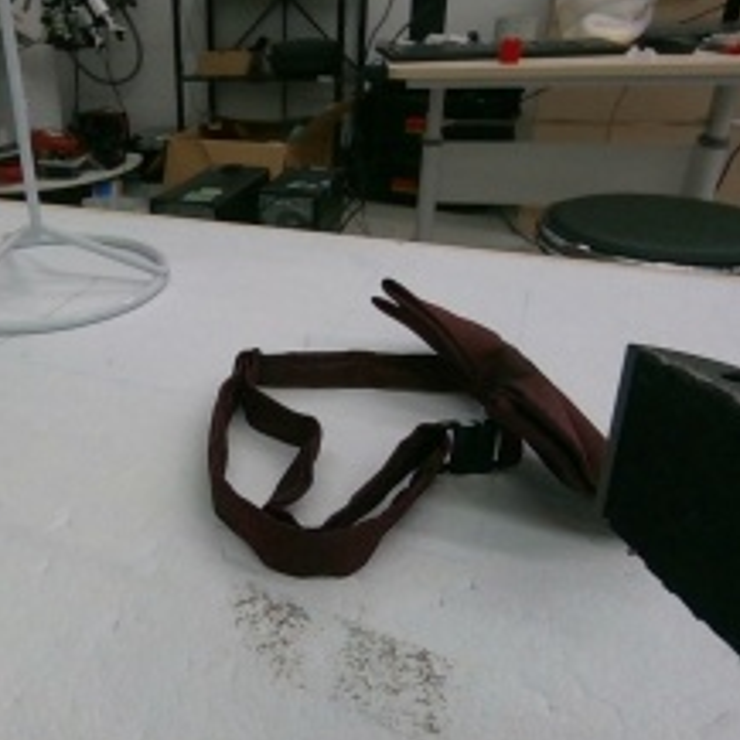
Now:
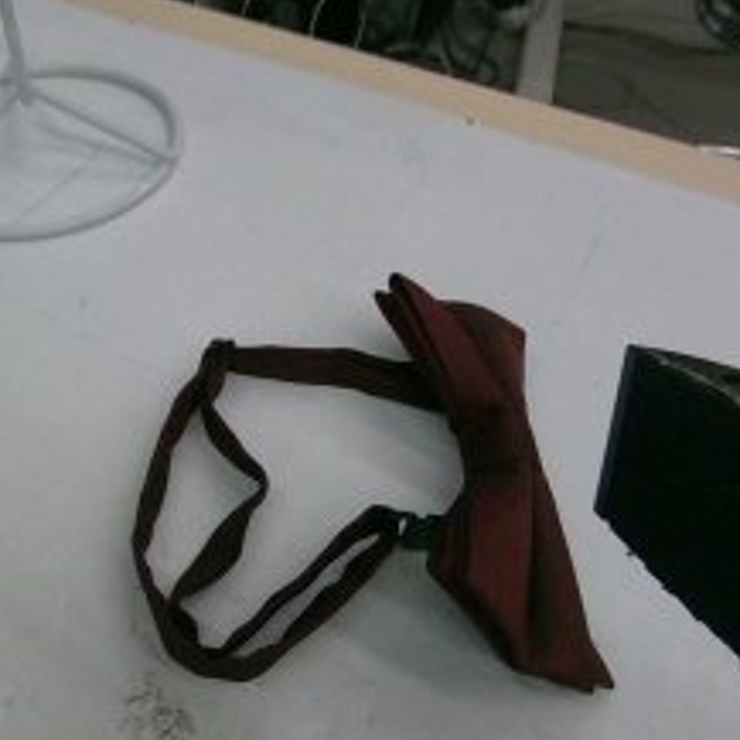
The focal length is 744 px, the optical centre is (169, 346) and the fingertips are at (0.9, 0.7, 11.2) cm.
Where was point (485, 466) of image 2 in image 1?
[504, 379]
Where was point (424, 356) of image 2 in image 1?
[428, 326]
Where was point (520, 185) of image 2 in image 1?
[456, 270]
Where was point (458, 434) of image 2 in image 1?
[474, 390]
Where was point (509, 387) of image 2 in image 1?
[503, 344]
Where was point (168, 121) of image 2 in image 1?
[152, 258]
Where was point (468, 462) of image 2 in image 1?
[489, 396]
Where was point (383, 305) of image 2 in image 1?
[382, 307]
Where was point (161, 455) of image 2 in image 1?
[219, 425]
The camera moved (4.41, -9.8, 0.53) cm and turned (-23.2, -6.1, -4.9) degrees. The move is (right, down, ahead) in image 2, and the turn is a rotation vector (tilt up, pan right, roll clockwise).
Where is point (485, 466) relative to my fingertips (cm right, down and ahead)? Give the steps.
In image 1: (504, 379)
Lens distortion: small
Corrected for the turn = (504, 379) rotated by (23.2, 6.1, 4.9) degrees = (639, 95)
Disparity in y = 95 − 466 = -371 px
Pixels from centre = 95 − 346 = -251 px
Depth = (focal length × move down − pixels from centre × move ahead) ÷ disparity = (744 × (-9.8) − (-251) × 0.53) ÷ (-371) = (-7291.2 − (-133.03)) ÷ (-371) = -7158.17 ÷ (-371) = 19.3 cm
Right of the camera = (x − centre x) × depth ÷ focal length = (485 − 169) × 19.3 ÷ 744 = 8.2 cm
Down from the camera = (y − centre y) × depth ÷ focal length = (466 − 346) × 19.3 ÷ 744 = 3.1 cm
From the fingertips = (right, down, depth) − fingertips = (8.2, 3.1, 19.3) − (0.9, 0.7, 11.2) = (7.3, 2.4, 8.1) cm
Would closing now pinch that exact spot? no
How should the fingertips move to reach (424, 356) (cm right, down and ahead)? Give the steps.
In image 1: (428, 326)
Lens distortion: small
Corrected for the turn = (428, 326) rotated by (23.2, 6.1, 4.9) degrees = (567, 25)
Disparity in y = 25 − 356 = -331 px
Pixels from centre = 25 − 346 = -321 px
Depth = (focal length × move down − pixels from centre × move ahead) ÷ disparity = (744 × (-9.8) − (-321) × 0.53) ÷ (-331) = (-7291.2 − (-170.13)) ÷ (-331) = -7121.07 ÷ (-331) = 21.5 cm
Right of the camera = (x − centre x) × depth ÷ focal length = (424 − 169) × 21.5 ÷ 744 = 7.4 cm
Down from the camera = (y − centre y) × depth ÷ focal length = (356 − 346) × 21.5 ÷ 744 = 0.3 cm
From the fingertips = (right, down, depth) − fingertips = (7.4, 0.3, 21.5) − (0.9, 0.7, 11.2) = (6.5, -0.4, 10.3) cm
Would closing now pinch that exact spot? no
